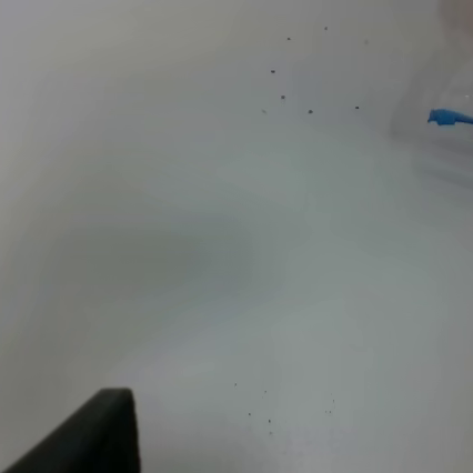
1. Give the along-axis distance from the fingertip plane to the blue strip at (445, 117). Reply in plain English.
The blue strip at (445, 117) lies ahead of the gripper tips, along the gripper axis, by 0.396 m.
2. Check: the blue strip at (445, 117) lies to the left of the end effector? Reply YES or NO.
NO
